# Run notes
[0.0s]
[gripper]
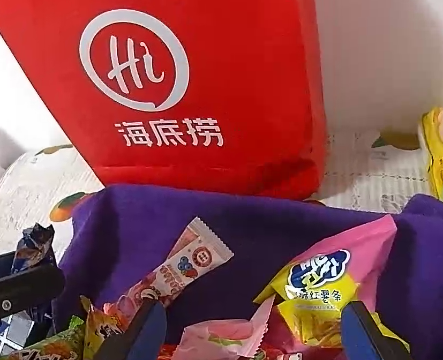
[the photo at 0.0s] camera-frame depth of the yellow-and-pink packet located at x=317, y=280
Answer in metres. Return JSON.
{"result_m": 0.17}
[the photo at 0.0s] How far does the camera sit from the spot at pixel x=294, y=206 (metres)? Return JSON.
{"result_m": 0.24}
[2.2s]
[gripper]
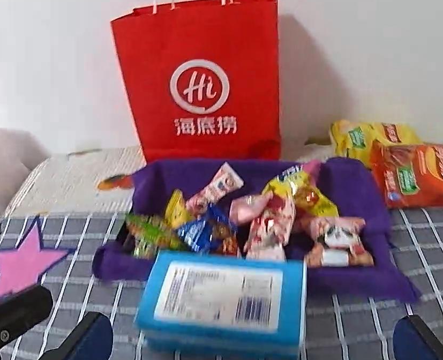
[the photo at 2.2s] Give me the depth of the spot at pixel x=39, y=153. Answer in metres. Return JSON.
{"result_m": 0.68}
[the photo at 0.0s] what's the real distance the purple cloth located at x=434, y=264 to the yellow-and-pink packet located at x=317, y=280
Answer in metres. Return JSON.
{"result_m": 0.10}
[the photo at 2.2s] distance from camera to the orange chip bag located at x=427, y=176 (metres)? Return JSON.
{"result_m": 0.42}
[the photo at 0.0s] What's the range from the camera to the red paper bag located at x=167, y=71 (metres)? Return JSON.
{"result_m": 0.21}
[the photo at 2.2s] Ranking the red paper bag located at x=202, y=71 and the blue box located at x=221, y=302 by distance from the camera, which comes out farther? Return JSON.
{"result": "red paper bag"}
